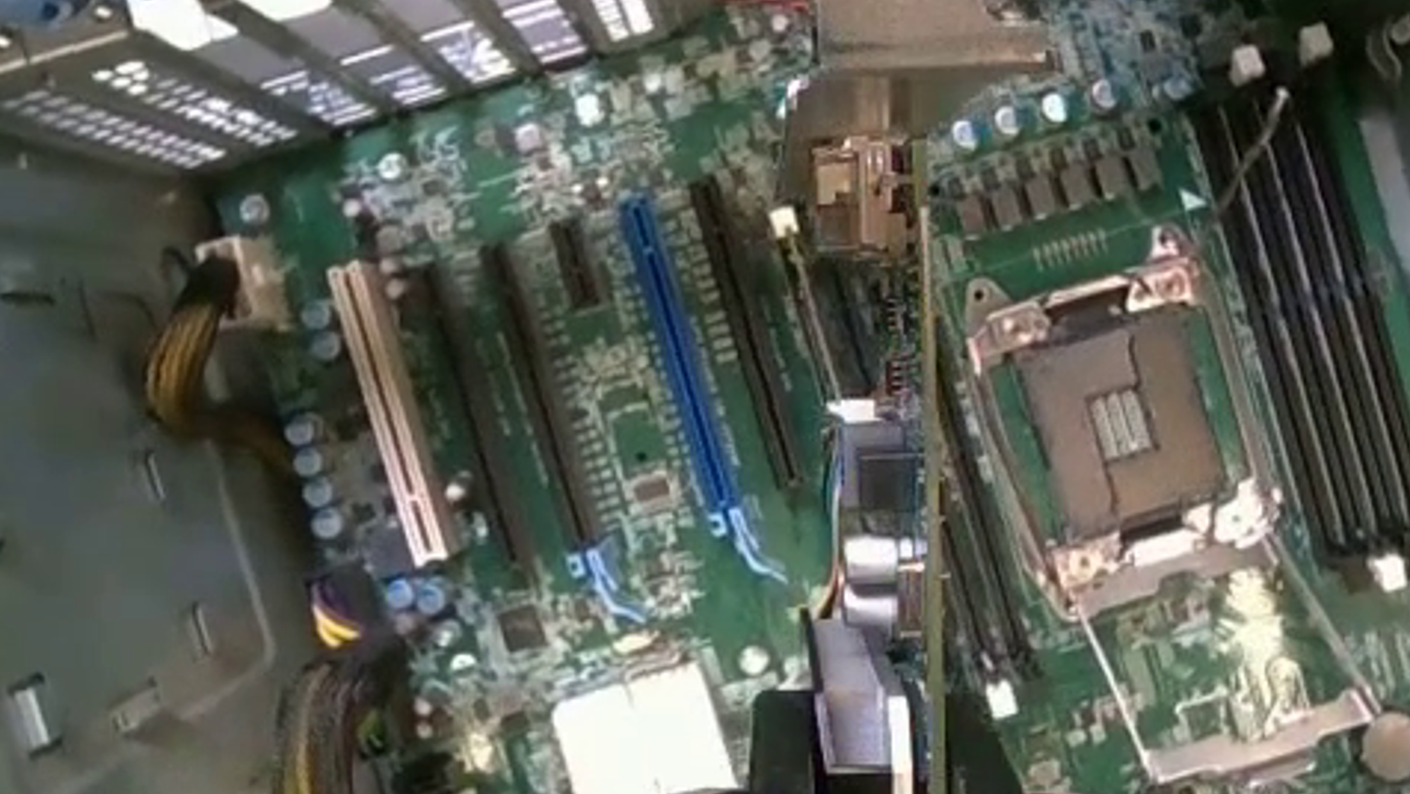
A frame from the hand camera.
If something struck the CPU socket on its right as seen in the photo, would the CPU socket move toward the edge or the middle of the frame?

the middle

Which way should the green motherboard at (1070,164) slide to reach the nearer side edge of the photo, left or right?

right

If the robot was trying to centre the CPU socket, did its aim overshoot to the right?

no

